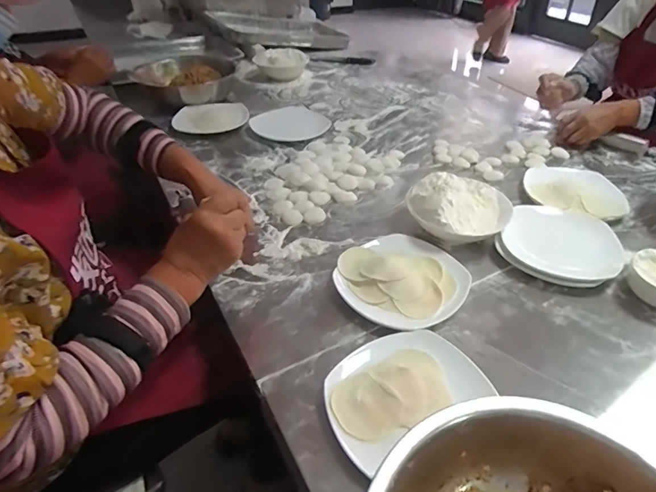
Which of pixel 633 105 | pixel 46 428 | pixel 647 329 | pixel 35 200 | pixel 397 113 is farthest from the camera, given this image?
pixel 397 113

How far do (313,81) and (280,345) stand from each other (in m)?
1.000

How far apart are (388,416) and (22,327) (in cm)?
37.3

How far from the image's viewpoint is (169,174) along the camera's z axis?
2.342ft

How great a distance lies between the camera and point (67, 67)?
105.7 centimetres

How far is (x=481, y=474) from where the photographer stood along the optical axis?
1.375 feet

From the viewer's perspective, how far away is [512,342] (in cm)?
56.6

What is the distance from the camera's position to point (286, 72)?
138.9cm

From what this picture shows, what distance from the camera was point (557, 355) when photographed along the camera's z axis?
546 millimetres

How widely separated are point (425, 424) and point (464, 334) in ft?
0.694

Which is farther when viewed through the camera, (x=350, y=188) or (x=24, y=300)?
(x=350, y=188)

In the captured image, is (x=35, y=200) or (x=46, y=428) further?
(x=35, y=200)

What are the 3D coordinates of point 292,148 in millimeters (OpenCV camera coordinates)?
(-78, -221, 1005)

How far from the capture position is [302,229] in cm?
76.2

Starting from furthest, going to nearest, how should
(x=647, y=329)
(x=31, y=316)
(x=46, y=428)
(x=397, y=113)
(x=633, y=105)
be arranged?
(x=397, y=113)
(x=633, y=105)
(x=647, y=329)
(x=31, y=316)
(x=46, y=428)

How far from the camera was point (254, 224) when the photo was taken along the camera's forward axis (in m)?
0.774

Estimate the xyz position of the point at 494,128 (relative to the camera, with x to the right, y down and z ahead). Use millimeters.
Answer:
(420, -296, 1078)

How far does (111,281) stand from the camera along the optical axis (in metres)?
0.626

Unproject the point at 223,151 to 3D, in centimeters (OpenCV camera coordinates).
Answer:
(-23.4, -21.4, 100.8)

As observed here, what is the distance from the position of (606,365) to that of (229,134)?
2.866ft

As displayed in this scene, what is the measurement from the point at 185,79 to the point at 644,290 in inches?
47.71

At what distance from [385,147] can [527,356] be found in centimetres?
61.0

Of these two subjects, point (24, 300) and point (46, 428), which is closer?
point (46, 428)
